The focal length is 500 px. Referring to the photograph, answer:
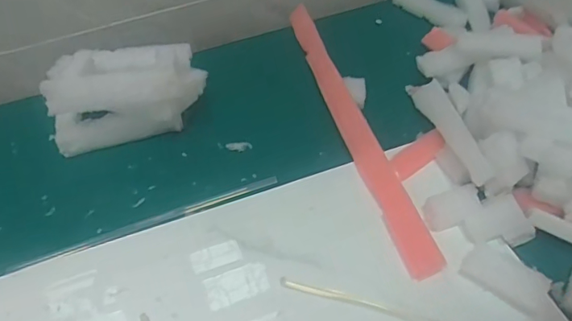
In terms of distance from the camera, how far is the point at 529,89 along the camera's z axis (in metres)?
0.485

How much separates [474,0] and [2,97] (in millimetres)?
657

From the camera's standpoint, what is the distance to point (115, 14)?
624 mm

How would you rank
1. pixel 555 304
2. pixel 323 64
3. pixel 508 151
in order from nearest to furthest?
pixel 555 304
pixel 508 151
pixel 323 64

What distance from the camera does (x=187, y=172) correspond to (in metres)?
0.540

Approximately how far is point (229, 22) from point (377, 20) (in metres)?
0.210

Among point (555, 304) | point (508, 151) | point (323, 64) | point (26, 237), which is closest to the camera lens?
point (555, 304)

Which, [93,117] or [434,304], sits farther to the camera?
[93,117]

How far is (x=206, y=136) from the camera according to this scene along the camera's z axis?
1.878 feet

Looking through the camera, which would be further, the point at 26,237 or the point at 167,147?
the point at 167,147

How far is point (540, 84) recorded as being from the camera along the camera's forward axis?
1.575 ft

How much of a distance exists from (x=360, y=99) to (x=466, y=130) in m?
0.129

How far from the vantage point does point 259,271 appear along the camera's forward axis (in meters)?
0.444

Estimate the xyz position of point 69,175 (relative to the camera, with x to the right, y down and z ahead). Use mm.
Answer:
(-236, 17, 542)

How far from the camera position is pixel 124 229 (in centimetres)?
49.4

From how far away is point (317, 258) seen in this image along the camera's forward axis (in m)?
0.449

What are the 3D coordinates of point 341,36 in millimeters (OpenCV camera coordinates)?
(79, -176, 704)

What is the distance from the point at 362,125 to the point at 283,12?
0.269 metres

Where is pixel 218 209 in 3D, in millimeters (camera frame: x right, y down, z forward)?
(-67, 49, 493)

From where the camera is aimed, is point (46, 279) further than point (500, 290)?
Yes

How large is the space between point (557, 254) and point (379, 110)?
24.9cm

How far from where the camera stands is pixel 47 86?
1.632 ft

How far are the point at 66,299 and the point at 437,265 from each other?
325mm
